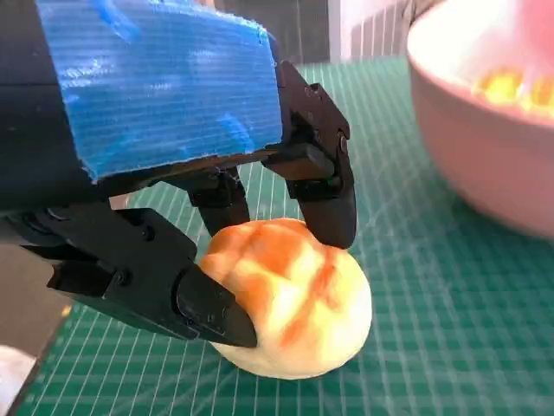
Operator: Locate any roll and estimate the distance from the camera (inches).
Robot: (294, 299), 4.5 in
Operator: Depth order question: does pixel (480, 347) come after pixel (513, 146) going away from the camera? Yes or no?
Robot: Yes.
